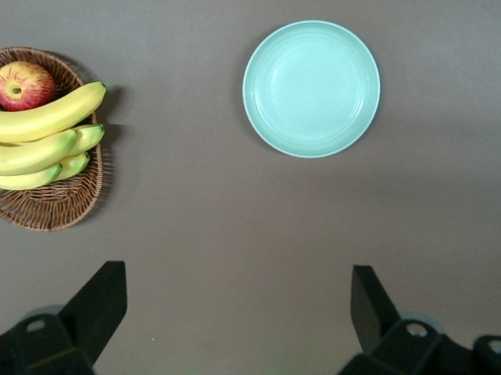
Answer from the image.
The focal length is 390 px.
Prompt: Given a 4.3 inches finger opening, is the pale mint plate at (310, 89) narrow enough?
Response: no

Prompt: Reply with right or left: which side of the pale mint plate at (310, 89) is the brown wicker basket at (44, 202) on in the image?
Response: left

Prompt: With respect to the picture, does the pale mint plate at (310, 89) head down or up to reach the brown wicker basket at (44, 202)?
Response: down

